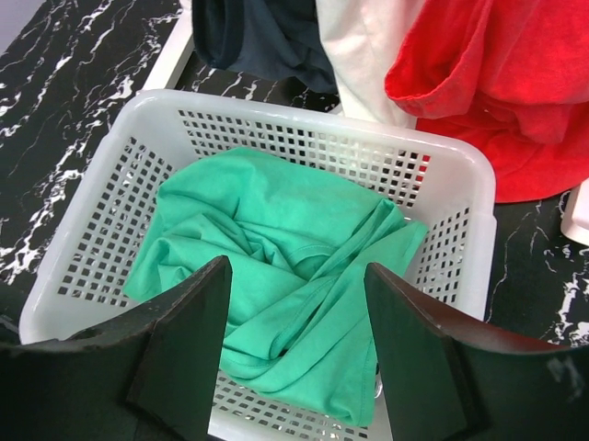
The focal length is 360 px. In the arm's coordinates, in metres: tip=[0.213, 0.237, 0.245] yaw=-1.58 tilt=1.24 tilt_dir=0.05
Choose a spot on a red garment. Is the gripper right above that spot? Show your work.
Red garment: at (493, 71)
Going straight down, the gripper lands at: (325, 312)
Error right in the picture ≈ 0.122 m
Error up in the picture ≈ 0.138 m
Picture right, in the arm's axes = (cos(yaw), sin(yaw)) = (cos(-1.58), sin(-1.58)) = (-0.009, -1.000)
Picture up, in the arm's axes = (-sin(yaw), cos(yaw)) = (1.000, -0.009)
Move = error right * picture right + error up * picture up = 0.122 * (-0.009, -1.000) + 0.138 * (1.000, -0.009) = (0.137, -0.123) m
Target = tip + move = (0.213, 0.237) + (0.137, -0.123) = (0.350, 0.114) m
Length of the move = sqrt(0.137^2 + (-0.123)^2) = 0.184 m
Lined up (within 0.02 m)? 0.184 >= 0.02, so no
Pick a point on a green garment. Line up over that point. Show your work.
Green garment: at (299, 230)
Going straight down, the gripper lands at: (325, 312)
Error right in the picture ≈ -0.022 m
Error up in the picture ≈ 0.075 m
Picture right, in the arm's axes = (cos(yaw), sin(yaw)) = (cos(-1.58), sin(-1.58)) = (-0.009, -1.000)
Picture up, in the arm's axes = (-sin(yaw), cos(yaw)) = (1.000, -0.009)
Move = error right * picture right + error up * picture up = -0.022 * (-0.009, -1.000) + 0.075 * (1.000, -0.009) = (0.075, 0.021) m
Target = tip + move = (0.213, 0.237) + (0.075, 0.021) = (0.288, 0.258) m
Length of the move = sqrt(0.075^2 + 0.021^2) = 0.078 m
Lined up before the move (within 0.02 m)? 0.078 >= 0.02, so no
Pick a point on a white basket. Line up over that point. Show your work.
White basket: at (438, 178)
Going straight down, the gripper lands at: (325, 312)
Error right in the picture ≈ 0.104 m
Error up in the picture ≈ 0.118 m
Picture right, in the arm's axes = (cos(yaw), sin(yaw)) = (cos(-1.58), sin(-1.58)) = (-0.009, -1.000)
Picture up, in the arm's axes = (-sin(yaw), cos(yaw)) = (1.000, -0.009)
Move = error right * picture right + error up * picture up = 0.104 * (-0.009, -1.000) + 0.118 * (1.000, -0.009) = (0.117, -0.105) m
Target = tip + move = (0.213, 0.237) + (0.117, -0.105) = (0.330, 0.132) m
Length of the move = sqrt(0.117^2 + (-0.105)^2) = 0.157 m
Lined up before the move (within 0.02 m)? 0.157 >= 0.02, so no
